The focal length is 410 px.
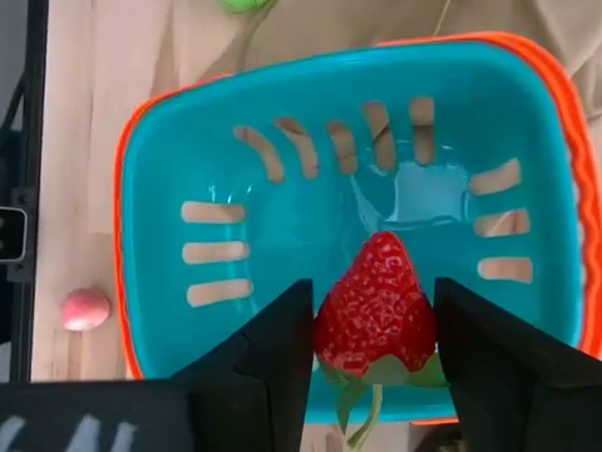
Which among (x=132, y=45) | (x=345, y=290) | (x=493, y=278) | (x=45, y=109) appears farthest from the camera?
(x=45, y=109)

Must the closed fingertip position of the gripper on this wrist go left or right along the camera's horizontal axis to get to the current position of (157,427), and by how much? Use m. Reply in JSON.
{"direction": "left", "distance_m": 0.034}

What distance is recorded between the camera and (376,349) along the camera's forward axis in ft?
0.299

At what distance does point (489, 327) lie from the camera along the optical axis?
0.236 ft

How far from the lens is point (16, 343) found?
36.9 cm

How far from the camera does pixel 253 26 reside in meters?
0.306

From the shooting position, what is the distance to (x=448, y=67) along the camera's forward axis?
0.172 m

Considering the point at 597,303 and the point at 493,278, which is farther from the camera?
the point at 493,278

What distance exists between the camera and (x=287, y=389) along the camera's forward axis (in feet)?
0.234

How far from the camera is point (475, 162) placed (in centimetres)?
24.4

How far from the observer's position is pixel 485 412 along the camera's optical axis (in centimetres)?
7.1

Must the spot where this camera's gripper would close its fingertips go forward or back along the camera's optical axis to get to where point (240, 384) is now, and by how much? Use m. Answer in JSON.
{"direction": "back", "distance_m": 0.051}

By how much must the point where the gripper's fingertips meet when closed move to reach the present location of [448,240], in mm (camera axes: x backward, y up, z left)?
(-147, 10, -74)

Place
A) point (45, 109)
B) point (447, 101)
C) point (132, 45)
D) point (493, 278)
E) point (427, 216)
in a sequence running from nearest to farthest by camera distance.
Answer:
point (447, 101)
point (493, 278)
point (427, 216)
point (132, 45)
point (45, 109)

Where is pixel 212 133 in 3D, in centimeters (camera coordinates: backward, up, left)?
(-23.4, 5.2, 4.9)

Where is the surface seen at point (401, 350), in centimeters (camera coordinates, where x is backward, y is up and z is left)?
(-9.1, -2.8, -2.3)

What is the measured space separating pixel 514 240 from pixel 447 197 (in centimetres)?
5.2

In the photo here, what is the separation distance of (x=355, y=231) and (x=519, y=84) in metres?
0.139

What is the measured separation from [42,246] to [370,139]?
0.292m

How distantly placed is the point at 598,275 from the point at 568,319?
0.023 meters

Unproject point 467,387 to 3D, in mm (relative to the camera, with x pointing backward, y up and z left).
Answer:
(-78, -32, -33)

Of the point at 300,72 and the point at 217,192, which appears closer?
the point at 300,72

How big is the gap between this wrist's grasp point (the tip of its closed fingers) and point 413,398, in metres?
0.087

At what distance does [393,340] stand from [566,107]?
0.135 metres

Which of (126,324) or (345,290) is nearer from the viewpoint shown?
(345,290)

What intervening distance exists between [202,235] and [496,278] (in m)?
0.187

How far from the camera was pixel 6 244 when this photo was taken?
0.342 metres
